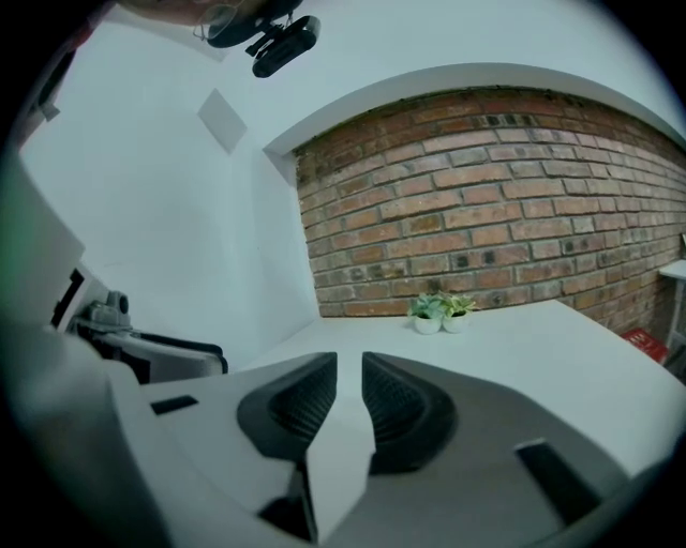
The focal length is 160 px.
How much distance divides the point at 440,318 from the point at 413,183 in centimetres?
37.9

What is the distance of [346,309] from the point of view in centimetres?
56.8

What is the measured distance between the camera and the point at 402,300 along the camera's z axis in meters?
0.479

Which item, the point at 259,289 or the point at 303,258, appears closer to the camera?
the point at 259,289

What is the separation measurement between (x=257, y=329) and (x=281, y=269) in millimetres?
215

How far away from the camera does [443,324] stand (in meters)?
0.335

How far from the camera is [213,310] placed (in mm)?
414

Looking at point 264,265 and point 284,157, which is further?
point 284,157

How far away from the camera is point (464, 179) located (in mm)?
359

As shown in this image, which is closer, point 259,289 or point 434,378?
point 434,378

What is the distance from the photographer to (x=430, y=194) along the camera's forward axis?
0.408m

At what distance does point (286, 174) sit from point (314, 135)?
0.609ft

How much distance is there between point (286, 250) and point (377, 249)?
309mm

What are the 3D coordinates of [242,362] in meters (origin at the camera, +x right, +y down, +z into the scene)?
(-0.359, 0.305, 0.455)

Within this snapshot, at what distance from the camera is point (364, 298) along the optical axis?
53.2cm

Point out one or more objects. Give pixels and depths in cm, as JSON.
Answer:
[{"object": "small potted plant", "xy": [437, 313], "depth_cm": 32.0}]

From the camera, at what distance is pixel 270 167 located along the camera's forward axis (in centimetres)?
50.0

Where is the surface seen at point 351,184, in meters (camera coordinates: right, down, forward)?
(0.011, -0.299, 0.505)
